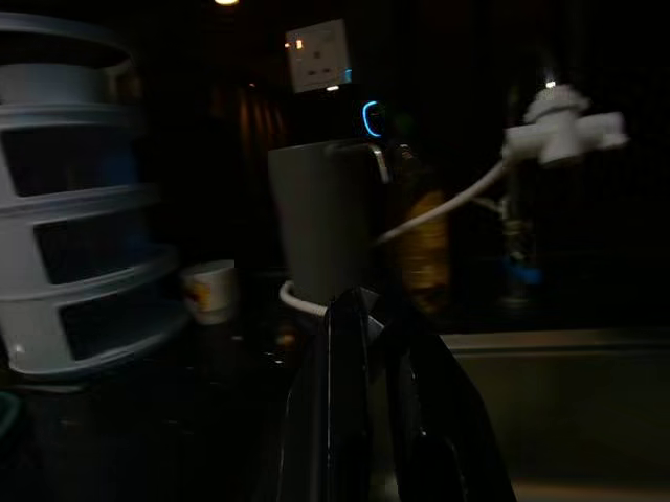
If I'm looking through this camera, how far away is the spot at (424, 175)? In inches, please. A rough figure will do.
It's about 21 in away.
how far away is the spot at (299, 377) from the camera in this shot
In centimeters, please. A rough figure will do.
8 cm or so.
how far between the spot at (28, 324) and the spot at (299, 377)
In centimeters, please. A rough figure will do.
It's about 56 cm.
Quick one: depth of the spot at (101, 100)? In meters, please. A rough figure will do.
Its depth is about 0.53 m.
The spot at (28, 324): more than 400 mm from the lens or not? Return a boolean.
True
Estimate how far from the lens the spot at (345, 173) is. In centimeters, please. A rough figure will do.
Approximately 51 cm.
